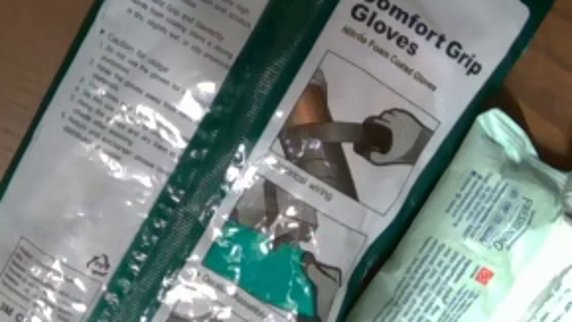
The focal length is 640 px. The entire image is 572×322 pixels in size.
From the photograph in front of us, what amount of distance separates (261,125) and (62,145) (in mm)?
71

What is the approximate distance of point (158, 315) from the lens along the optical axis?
0.23m

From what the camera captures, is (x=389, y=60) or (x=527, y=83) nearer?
(x=389, y=60)

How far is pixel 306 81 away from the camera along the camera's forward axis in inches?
8.47

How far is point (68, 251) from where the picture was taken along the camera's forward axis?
0.22 metres

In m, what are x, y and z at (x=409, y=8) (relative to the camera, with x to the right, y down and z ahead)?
(0.040, -0.051, 0.218)

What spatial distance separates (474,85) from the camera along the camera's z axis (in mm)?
229

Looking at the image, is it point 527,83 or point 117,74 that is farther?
point 527,83

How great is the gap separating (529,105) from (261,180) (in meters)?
0.10

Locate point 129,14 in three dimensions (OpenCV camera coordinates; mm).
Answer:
(-54, -50, 215)

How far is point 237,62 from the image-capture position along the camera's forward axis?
0.21 metres

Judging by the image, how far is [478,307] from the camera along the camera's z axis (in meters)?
0.23

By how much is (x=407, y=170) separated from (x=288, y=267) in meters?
0.05

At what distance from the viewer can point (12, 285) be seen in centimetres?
22.4

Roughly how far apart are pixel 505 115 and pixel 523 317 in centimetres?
6.8

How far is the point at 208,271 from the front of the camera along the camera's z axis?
0.23m

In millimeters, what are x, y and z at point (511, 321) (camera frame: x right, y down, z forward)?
(75, 54, 229)

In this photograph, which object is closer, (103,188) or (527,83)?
(103,188)

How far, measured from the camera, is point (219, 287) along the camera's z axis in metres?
0.23

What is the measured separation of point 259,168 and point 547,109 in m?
0.11

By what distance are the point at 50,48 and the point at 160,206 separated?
2.79 inches
